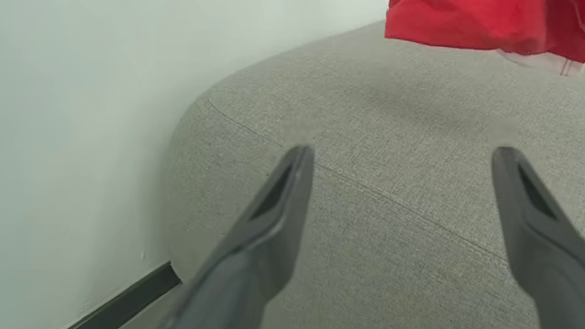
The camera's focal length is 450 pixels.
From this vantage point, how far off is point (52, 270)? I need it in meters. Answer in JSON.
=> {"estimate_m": 0.529}
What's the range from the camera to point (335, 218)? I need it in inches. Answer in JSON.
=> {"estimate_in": 15.0}
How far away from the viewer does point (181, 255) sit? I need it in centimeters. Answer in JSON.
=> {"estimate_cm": 53.4}
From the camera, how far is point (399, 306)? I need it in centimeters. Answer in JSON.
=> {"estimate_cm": 36.3}
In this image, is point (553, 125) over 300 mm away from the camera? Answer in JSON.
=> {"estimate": true}
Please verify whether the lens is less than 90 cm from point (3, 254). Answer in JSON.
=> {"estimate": true}
